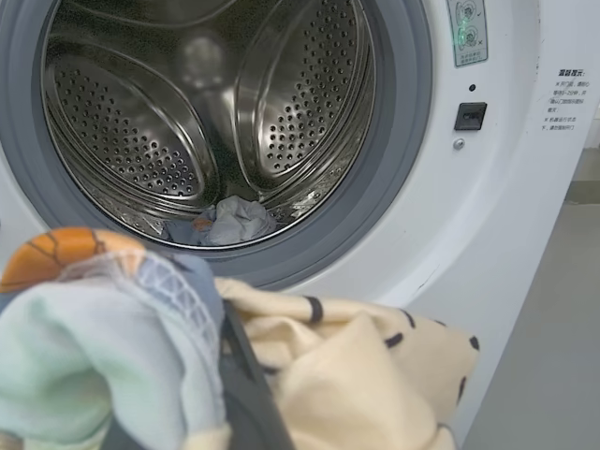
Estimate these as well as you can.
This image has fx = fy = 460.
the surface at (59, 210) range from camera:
327 millimetres
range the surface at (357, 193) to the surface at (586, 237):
979 millimetres
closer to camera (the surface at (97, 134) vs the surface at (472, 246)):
the surface at (472, 246)
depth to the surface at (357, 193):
394 millimetres
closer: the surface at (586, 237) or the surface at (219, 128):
the surface at (219, 128)
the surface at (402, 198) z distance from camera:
396 millimetres
